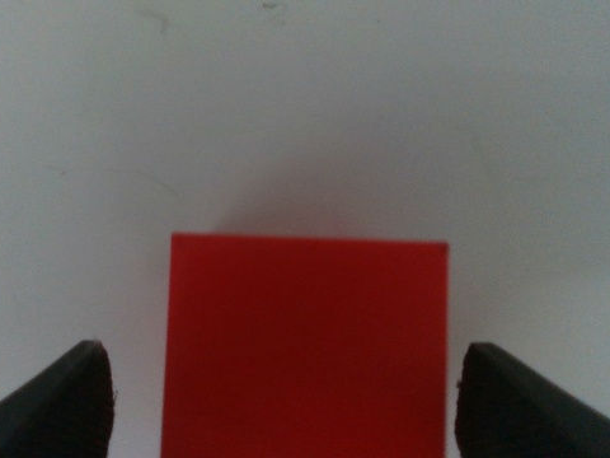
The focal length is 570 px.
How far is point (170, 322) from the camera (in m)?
0.107
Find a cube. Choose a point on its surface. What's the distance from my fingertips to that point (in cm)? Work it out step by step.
Where the fingertips would meet: at (287, 381), depth ≈ 11.9 cm
Cube: at (308, 344), depth ≈ 10.7 cm
Forward = object depth - fingertip depth = 10.7 - 11.9 = -1.2 cm
Right of the fingertips ≈ 0.3 cm
Down from the fingertips ≈ -1.0 cm
Straight-line distance = √(forward² + right² + down²) = √((-1.2)² + 0.3² + (-1.0)²) = 1.6 cm
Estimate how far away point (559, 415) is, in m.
0.087
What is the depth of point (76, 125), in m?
0.158
